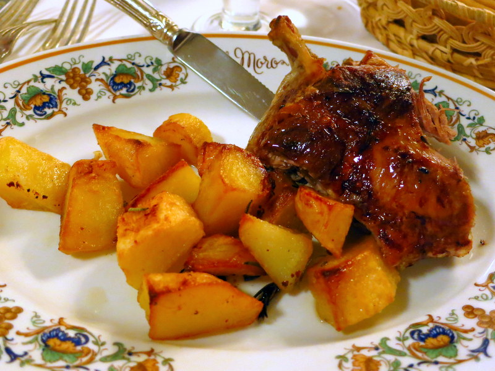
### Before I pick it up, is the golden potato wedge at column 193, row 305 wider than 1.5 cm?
yes

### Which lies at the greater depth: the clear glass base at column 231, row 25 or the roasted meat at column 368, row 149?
My answer is the clear glass base.

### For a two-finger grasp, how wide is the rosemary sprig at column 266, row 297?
Close to 0.8 cm.

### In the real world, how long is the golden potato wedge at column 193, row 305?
I make the golden potato wedge at column 193, row 305 about 5.1 cm.

